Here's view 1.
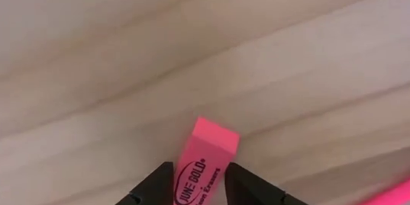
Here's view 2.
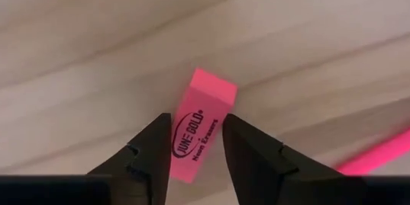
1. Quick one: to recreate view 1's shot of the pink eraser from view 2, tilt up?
yes
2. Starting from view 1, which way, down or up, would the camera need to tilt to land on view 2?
down
